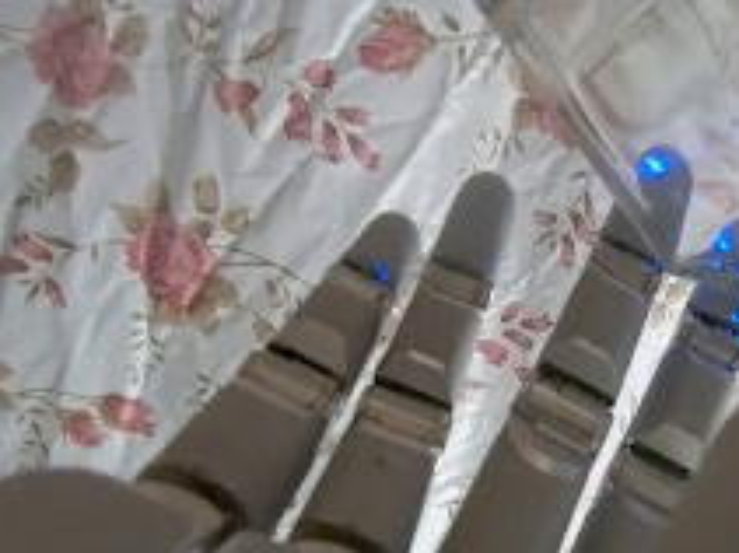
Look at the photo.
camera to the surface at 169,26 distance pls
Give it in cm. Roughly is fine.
52 cm.
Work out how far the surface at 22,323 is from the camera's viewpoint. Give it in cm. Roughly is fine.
57 cm.
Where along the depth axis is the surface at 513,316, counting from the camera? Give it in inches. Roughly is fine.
23 in.
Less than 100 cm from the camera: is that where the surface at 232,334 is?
Yes.
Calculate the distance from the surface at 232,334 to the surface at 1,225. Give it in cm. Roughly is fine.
14 cm.
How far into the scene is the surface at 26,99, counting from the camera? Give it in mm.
534 mm.
